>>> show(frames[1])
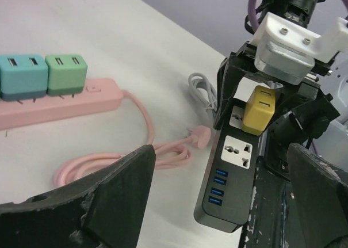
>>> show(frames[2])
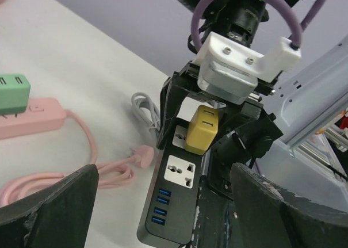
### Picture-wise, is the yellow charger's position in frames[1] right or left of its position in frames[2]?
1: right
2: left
1

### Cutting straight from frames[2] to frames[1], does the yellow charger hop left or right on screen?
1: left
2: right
2

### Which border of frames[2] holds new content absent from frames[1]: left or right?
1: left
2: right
2

